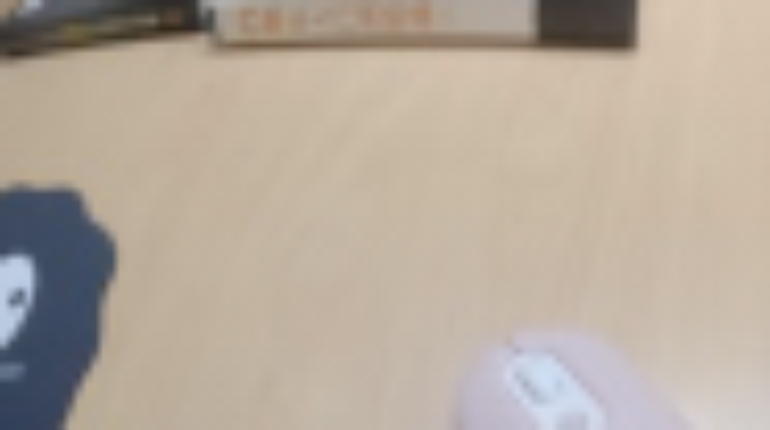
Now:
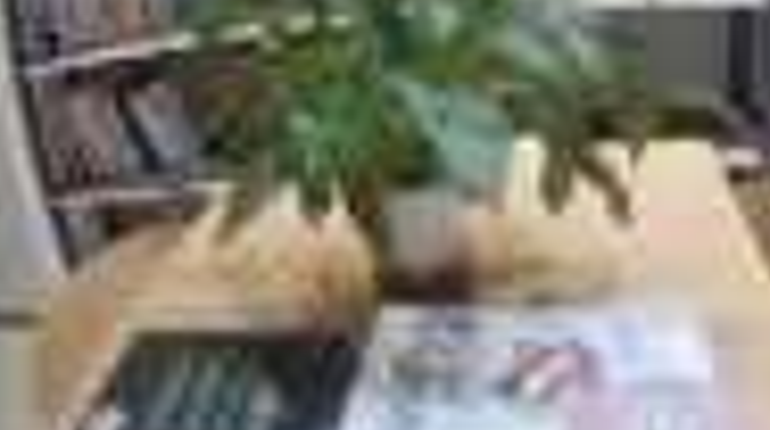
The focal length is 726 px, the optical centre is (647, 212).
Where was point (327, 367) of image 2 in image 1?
out of view
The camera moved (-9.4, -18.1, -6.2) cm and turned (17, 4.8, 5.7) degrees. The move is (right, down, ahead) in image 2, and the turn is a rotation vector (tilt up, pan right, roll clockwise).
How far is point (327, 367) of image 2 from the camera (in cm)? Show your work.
Match in image 1: out of view, so can't triangulate
Depth by eye ≈ 54.9 cm
